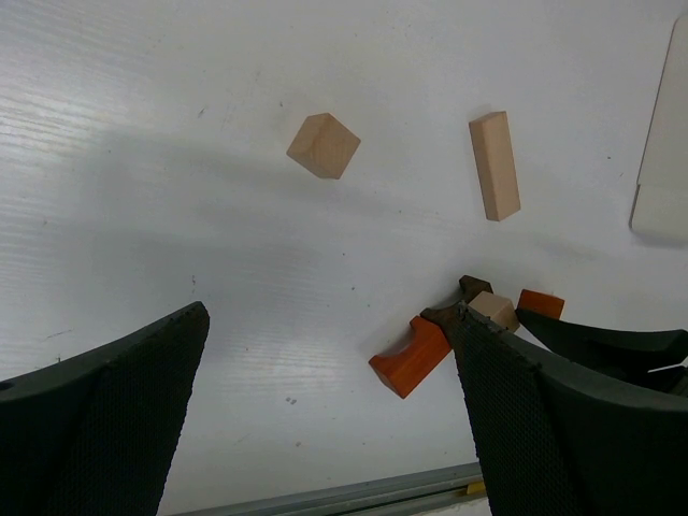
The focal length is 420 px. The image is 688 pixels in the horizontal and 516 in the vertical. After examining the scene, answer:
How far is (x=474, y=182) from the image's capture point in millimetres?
367

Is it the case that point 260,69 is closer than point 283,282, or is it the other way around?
point 260,69

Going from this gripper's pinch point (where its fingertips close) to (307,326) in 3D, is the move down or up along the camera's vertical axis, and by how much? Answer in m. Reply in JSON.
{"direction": "down", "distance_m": 0.031}

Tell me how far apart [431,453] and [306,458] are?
14.1 centimetres

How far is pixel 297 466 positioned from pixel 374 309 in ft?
0.460

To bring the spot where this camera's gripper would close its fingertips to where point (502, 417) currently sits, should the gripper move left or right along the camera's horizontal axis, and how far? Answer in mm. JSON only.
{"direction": "right", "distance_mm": 45}

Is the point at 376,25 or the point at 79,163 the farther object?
the point at 376,25

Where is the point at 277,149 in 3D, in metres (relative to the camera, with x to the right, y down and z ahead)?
(-0.043, -0.073, 0.276)

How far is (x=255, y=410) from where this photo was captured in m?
0.307

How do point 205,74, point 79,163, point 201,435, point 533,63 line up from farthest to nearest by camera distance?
point 533,63, point 201,435, point 205,74, point 79,163

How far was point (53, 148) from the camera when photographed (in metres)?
0.217

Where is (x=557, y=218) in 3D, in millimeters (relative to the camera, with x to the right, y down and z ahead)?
(221, -45, 434)

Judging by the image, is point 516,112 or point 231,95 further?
point 516,112

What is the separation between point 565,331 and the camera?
11.75 inches

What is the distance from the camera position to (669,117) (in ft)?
1.545

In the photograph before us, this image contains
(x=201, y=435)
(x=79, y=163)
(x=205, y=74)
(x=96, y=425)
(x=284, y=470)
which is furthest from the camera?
(x=284, y=470)

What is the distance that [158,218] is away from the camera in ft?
0.816

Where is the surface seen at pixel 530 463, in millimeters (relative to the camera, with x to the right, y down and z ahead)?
(39, 42, 87)

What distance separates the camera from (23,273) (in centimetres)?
22.1

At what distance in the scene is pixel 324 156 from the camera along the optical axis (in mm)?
261

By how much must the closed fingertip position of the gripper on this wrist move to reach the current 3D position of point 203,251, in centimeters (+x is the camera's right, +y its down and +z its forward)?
(-8.2, -2.3, 11.6)

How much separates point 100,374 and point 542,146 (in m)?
0.417

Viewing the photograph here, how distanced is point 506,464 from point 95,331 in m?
0.234

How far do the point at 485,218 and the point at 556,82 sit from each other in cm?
14.7

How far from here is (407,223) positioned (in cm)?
34.0

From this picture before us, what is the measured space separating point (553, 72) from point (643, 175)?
0.659 feet

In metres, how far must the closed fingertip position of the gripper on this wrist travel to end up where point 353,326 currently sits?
0.189
